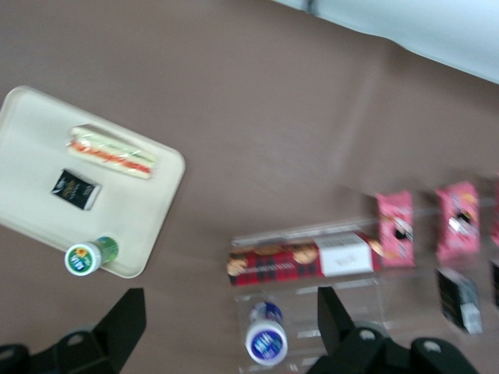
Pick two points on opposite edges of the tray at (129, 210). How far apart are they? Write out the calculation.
Real size ≈ 27.2 cm
Edges: (48, 245), (102, 119)
Size in pixels = √((102 − 48)² + (245 − 119)²) = 137 px
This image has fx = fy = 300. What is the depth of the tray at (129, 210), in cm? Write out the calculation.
Distance from the camera = focal length × real size / size in pixels = 300 × 27.2 / 137 = 59.6 cm
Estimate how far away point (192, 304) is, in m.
0.58
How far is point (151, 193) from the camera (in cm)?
57.8
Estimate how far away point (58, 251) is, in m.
0.59
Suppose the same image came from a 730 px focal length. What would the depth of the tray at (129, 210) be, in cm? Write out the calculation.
Distance from the camera = focal length × real size / size in pixels = 730 × 27.2 / 137 = 144.9 cm
